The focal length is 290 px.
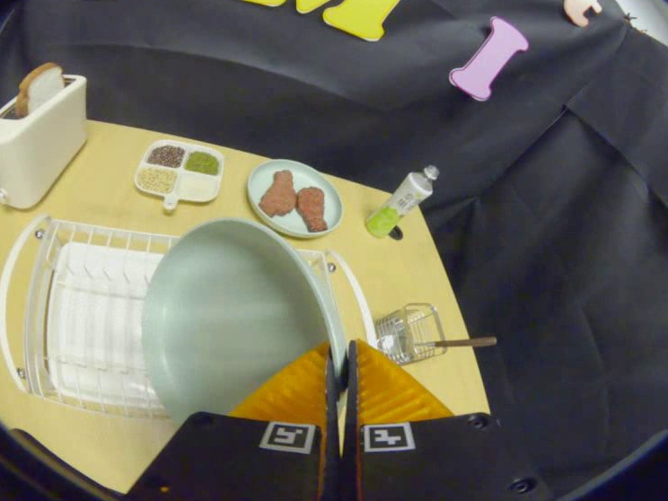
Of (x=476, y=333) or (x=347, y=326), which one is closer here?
(x=347, y=326)

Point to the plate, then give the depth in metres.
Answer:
(222, 314), 0.185 metres

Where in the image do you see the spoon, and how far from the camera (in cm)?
(460, 343), 41.1 cm

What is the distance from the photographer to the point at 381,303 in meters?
0.542

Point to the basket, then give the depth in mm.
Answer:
(410, 332), 418 mm

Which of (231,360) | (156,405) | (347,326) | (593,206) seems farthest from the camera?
(593,206)

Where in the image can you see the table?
[78,439]

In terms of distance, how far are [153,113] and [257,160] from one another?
12.49 inches

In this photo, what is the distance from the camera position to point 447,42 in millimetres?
484

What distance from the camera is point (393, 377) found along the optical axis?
10.0 centimetres

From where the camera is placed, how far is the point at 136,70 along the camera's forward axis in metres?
0.398

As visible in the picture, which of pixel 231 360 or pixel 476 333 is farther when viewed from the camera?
pixel 476 333

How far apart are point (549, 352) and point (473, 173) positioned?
2.558 ft

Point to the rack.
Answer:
(78, 323)

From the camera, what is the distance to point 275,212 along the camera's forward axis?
541 mm

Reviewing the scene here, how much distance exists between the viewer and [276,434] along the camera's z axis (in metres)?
0.061

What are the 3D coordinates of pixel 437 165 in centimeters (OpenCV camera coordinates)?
(34.2, -31.9, 87.7)

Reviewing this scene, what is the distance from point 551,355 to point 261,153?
1.156 meters

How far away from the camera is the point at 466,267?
106.0 cm

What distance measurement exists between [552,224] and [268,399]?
1022 millimetres

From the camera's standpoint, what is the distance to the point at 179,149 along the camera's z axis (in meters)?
0.514

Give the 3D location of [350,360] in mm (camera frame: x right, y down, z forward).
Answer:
(7, 56, 119)
